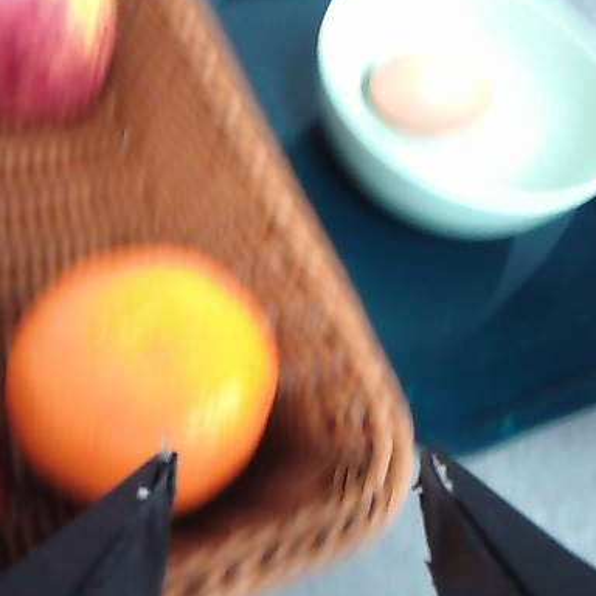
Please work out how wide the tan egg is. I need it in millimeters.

41 millimeters

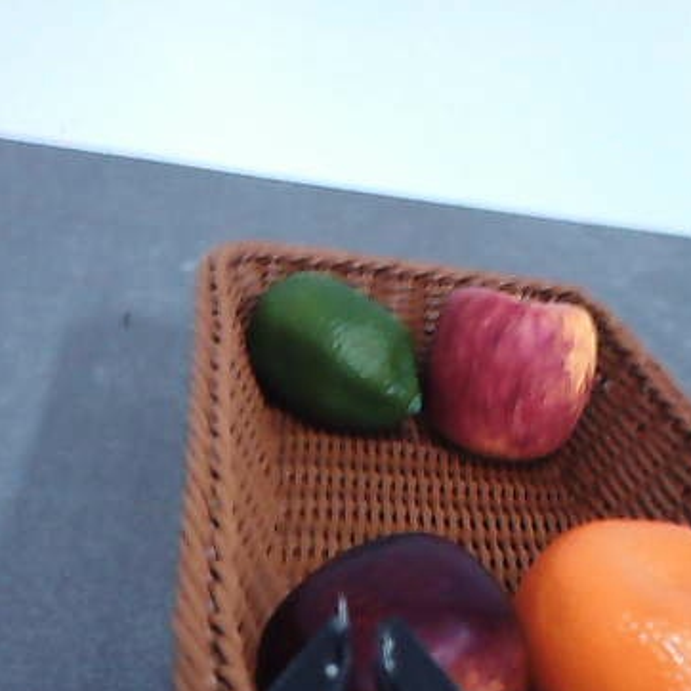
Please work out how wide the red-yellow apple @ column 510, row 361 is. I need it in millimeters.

68 millimeters

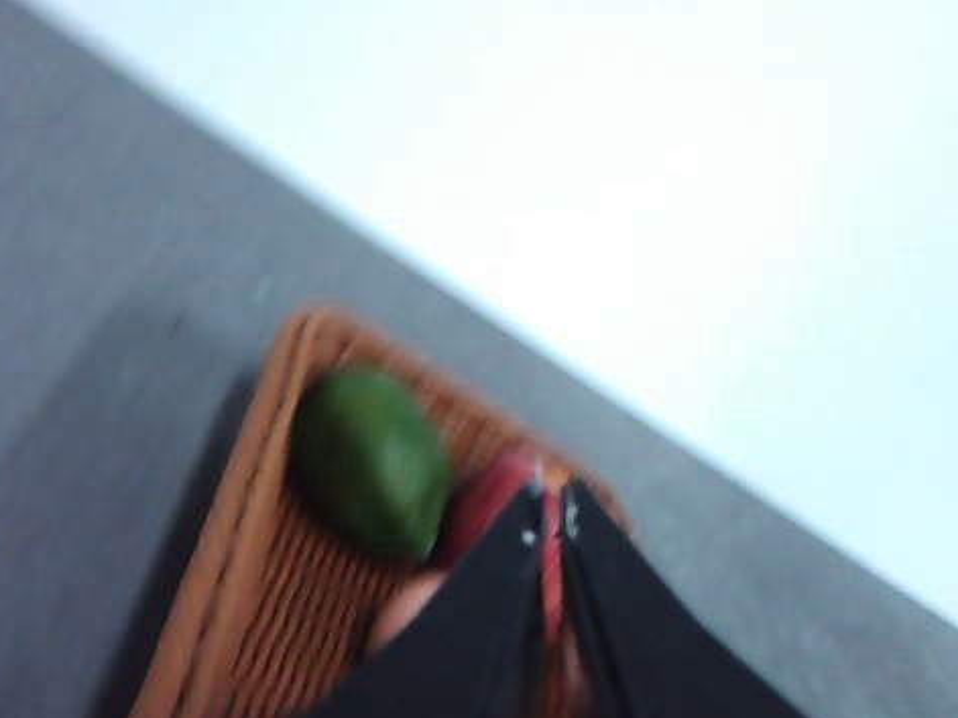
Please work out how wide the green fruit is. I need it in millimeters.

56 millimeters

